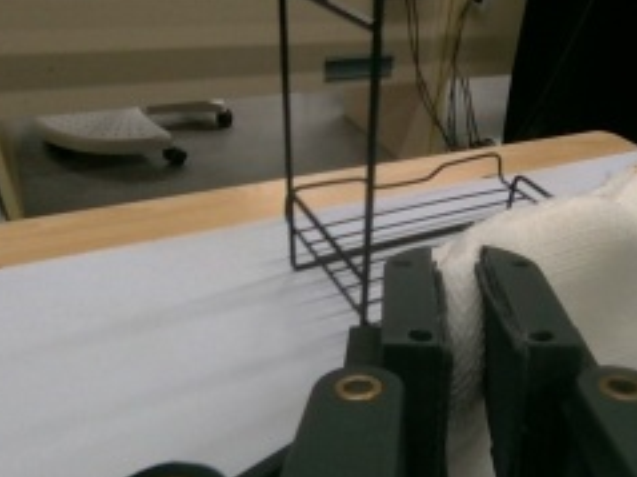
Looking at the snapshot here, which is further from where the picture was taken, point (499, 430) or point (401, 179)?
point (401, 179)

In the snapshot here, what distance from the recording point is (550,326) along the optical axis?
0.250 ft

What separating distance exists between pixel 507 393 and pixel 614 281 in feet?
0.199

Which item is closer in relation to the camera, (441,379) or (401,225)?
(441,379)

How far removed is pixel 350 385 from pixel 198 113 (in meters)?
2.153

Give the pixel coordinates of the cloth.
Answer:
(633, 275)

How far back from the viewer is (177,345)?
354 mm

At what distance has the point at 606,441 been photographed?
5.7 centimetres

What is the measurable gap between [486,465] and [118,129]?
1.875 meters

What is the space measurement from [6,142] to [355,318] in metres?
1.430

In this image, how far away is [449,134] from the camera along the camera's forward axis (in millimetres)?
1806

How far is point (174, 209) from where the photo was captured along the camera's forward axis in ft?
1.719

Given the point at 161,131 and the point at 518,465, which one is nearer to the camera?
the point at 518,465

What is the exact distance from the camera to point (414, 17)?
157.4 cm

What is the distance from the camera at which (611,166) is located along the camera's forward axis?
0.596 meters

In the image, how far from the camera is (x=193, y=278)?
409mm

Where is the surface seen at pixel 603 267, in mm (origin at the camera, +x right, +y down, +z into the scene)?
(63, 6, 120)

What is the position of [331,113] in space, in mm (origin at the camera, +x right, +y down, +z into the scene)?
(60, -491, 2314)
